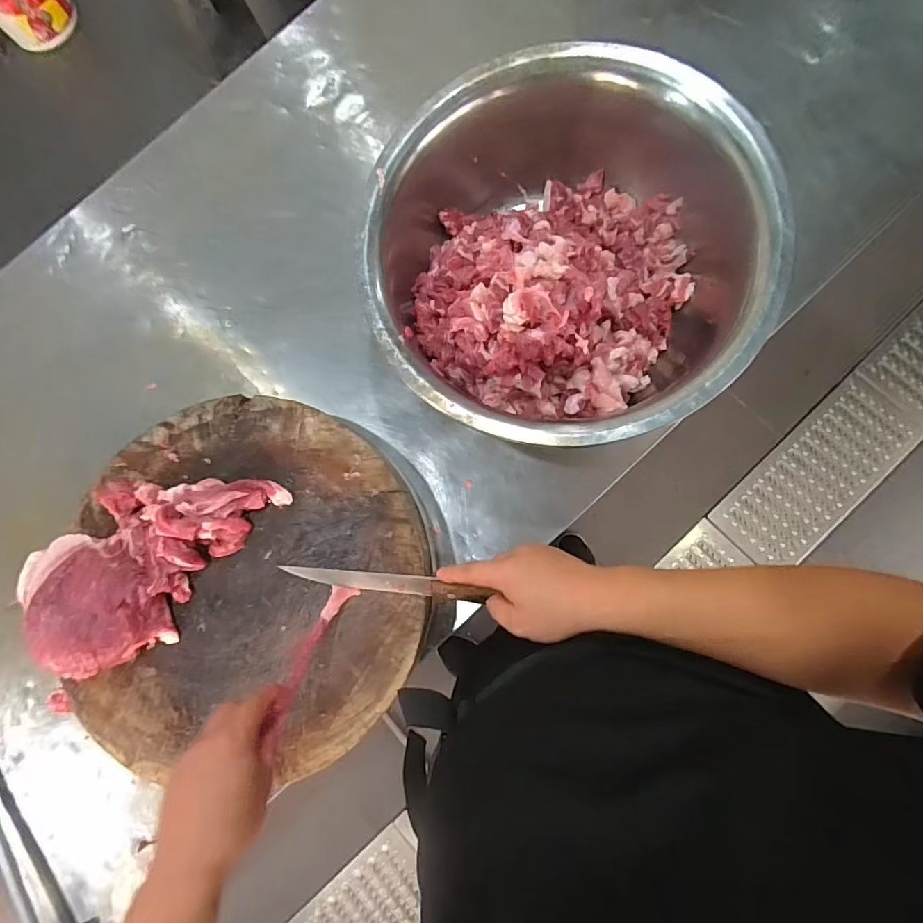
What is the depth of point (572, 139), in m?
0.430
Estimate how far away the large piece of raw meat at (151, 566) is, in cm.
45.4
